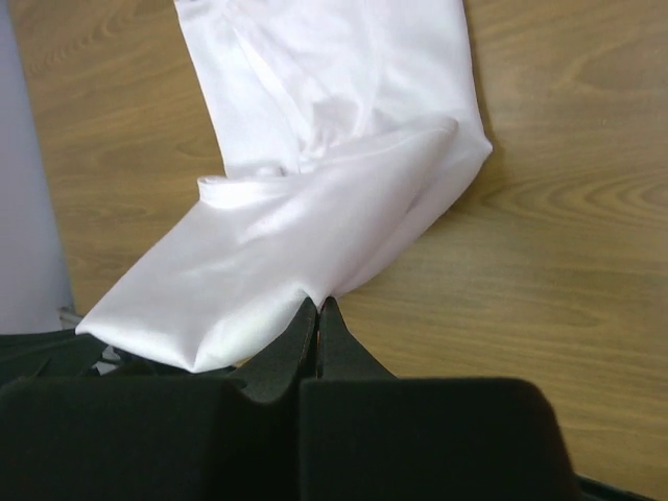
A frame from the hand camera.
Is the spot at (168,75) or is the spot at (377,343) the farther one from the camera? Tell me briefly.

The spot at (168,75) sits farther back.

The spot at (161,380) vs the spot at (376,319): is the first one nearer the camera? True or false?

True

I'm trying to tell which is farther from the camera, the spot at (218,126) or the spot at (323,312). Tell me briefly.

The more distant is the spot at (218,126).

